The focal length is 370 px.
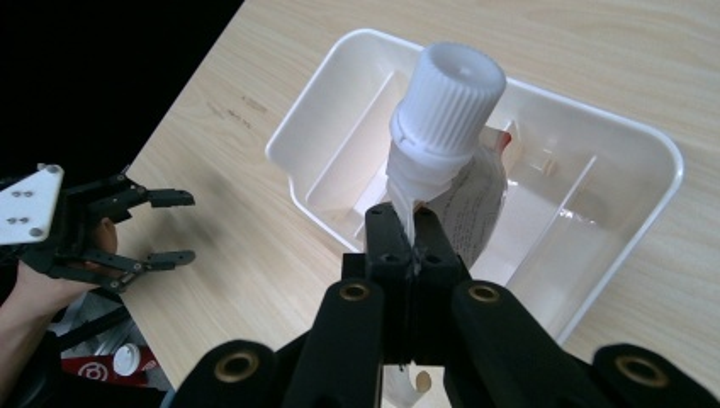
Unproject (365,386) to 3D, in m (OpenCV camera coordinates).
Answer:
(0.001, 0.024, 0.047)

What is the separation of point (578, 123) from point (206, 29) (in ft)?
2.01

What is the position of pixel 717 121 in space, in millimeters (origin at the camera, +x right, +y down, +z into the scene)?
(237, -54, 243)

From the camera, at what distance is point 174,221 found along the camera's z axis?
0.45 meters

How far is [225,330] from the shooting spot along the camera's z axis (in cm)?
37.1

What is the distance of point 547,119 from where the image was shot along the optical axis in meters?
0.22

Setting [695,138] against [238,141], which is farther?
[238,141]

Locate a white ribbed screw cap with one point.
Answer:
(447,94)

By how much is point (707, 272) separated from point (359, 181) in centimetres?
24.6

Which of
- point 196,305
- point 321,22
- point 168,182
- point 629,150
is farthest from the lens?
point 168,182

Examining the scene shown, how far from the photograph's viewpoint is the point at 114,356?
4.086 ft

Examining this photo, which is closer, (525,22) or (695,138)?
(695,138)

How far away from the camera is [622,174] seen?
0.709 ft

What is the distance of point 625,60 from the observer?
0.914ft

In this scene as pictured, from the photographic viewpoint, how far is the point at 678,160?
0.555 ft

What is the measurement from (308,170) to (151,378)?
4.114 feet

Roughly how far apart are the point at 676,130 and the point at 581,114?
112 millimetres

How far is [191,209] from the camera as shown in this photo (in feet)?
1.45
